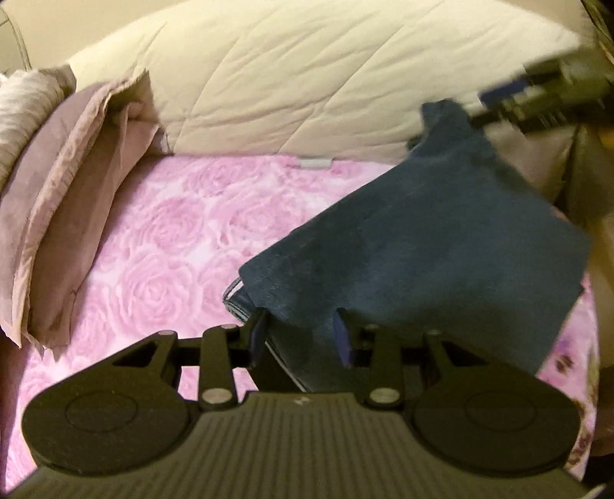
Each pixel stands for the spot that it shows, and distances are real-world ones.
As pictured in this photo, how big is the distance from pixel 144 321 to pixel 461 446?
343 mm

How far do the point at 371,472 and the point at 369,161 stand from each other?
0.387m

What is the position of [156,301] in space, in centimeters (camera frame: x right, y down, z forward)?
(-18.3, 5.7, 30.9)

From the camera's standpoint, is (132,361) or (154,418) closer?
(154,418)

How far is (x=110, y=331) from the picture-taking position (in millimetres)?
289

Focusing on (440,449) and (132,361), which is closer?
(440,449)

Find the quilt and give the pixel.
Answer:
[307,77]

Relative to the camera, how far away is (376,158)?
375 millimetres

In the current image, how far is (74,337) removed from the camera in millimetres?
281

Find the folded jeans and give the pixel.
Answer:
[415,246]

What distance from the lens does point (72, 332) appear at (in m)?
0.284

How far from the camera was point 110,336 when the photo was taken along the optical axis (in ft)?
0.938

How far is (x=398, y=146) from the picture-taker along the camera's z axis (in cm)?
35.7

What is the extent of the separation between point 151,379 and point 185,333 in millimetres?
248

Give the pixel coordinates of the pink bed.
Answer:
(173, 238)

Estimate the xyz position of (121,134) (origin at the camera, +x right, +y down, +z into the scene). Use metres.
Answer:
(-0.276, -0.178, 0.332)

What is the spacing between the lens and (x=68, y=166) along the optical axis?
0.819ft

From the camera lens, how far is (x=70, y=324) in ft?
0.934

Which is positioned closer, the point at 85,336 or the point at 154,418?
the point at 154,418
